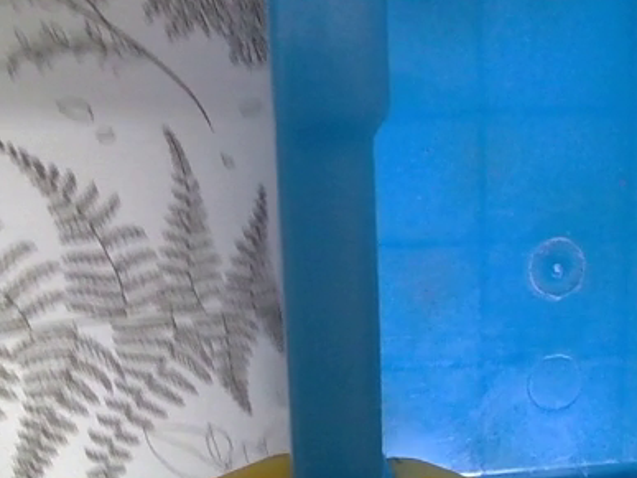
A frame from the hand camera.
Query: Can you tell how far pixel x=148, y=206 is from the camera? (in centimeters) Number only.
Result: 16.8
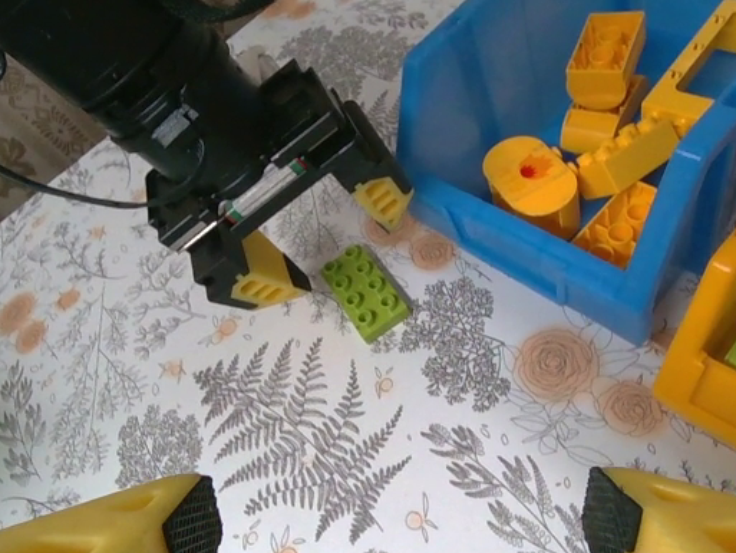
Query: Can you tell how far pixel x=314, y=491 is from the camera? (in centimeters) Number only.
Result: 29.1
